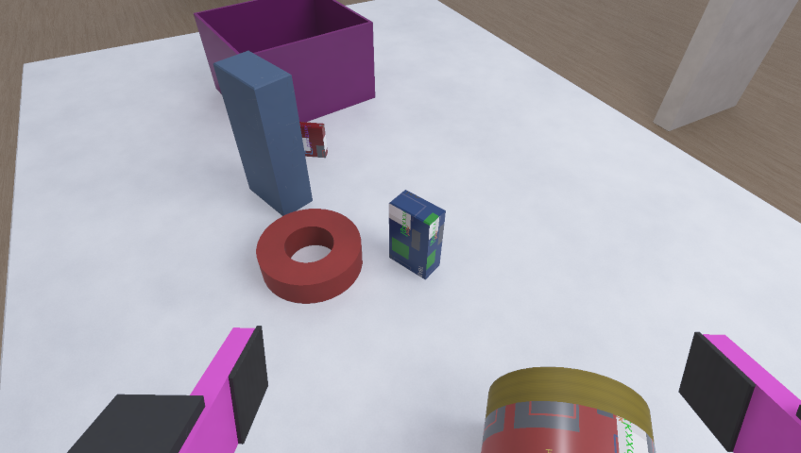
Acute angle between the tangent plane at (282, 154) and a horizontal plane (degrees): 90
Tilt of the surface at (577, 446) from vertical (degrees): 81
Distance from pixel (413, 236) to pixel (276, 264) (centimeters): 8.7
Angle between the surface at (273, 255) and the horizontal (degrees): 0
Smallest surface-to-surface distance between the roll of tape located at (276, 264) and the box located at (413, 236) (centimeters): 1.8
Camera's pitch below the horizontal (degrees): 45
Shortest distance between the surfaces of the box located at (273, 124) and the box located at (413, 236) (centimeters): 8.3
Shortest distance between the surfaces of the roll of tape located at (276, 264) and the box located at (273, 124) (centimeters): 1.7
